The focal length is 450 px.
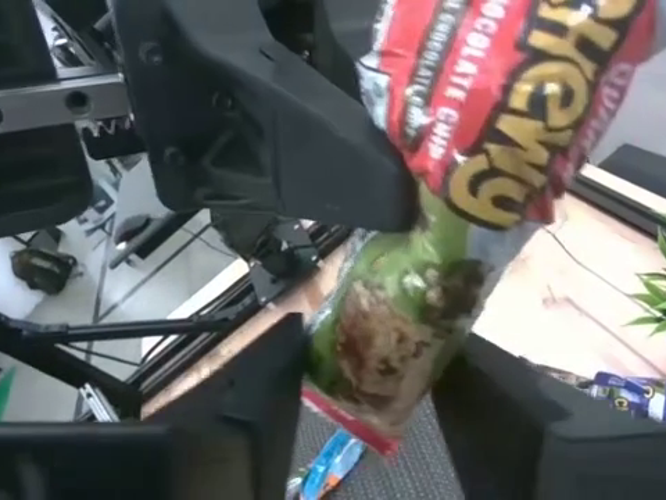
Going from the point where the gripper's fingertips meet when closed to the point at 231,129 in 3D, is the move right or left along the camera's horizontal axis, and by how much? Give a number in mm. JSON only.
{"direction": "left", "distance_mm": 34}

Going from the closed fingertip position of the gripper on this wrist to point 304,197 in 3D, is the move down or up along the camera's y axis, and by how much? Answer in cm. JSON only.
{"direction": "up", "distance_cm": 3.0}

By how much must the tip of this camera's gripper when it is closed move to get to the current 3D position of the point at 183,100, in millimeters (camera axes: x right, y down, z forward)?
(-45, -56, 1)

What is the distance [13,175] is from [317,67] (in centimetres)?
8.8

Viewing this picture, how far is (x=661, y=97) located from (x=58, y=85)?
2.056 m

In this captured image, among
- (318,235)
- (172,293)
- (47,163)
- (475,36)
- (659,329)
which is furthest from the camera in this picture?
(172,293)

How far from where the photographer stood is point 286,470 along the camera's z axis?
0.279 ft

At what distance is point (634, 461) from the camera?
44mm

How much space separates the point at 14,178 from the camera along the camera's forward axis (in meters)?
0.122

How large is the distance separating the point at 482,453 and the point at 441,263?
0.033m

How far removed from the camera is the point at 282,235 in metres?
0.756

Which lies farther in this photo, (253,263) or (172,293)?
(172,293)

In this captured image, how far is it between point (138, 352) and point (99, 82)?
2.874 feet

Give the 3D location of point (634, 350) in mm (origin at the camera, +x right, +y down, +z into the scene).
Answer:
(269, 90, 404)

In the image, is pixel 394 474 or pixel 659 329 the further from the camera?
pixel 394 474

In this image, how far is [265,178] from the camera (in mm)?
102

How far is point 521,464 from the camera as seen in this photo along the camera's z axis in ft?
0.210

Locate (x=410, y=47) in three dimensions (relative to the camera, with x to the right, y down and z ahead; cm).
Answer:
(1.1, -3.0, 6.7)

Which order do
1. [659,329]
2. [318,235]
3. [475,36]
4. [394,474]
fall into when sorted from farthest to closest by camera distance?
[318,235] > [394,474] > [659,329] > [475,36]

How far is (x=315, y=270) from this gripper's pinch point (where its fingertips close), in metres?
0.637

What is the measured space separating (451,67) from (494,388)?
0.048 metres

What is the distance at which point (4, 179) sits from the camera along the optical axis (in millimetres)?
121

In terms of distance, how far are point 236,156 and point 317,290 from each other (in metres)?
0.603

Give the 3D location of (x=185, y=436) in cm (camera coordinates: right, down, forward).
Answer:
(-1.2, 1.6, 3.7)

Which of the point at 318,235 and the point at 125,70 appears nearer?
the point at 125,70

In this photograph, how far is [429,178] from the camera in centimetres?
6.8

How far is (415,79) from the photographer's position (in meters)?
0.067
